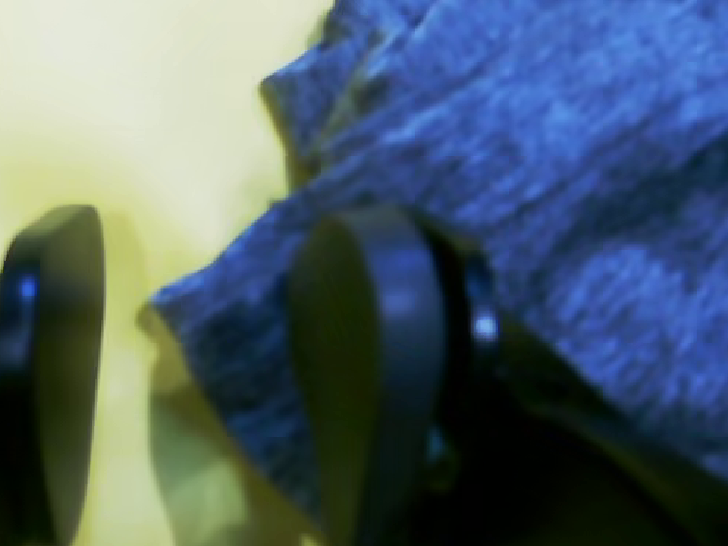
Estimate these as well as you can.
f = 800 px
Input: Find the distance between the surface at (71, 13) and the camera.
Options: 8 cm | 21 cm | 13 cm
Output: 13 cm
Input: How far into the scene is the surface at (603, 372), counting from the camera?
Options: 3 cm | 13 cm | 5 cm | 8 cm
Output: 13 cm
Input: the camera and the surface at (699, 79) less than 30 cm apart?
Options: No | Yes
Output: Yes
Input: What's the camera depth reading for the surface at (25, 336)?
Options: 3 cm | 8 cm | 2 cm | 5 cm
Output: 8 cm
Input: the depth at the surface at (121, 87)?
Options: 13 cm | 29 cm
Output: 13 cm
Input: Camera distance of the surface at (173, 514)?
Options: 13 cm | 58 cm | 22 cm | 36 cm
Output: 13 cm
Input: distance from camera to the surface at (237, 347)?
Options: 8 cm | 5 cm | 20 cm | 12 cm
Output: 12 cm
